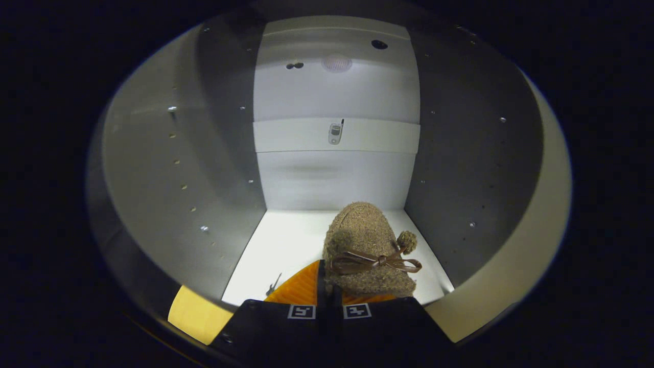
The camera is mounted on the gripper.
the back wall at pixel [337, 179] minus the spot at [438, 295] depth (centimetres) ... 19.7
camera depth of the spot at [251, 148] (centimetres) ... 29.6
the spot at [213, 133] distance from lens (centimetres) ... 17.3
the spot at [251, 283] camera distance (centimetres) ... 17.6
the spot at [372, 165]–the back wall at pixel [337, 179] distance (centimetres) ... 7.9
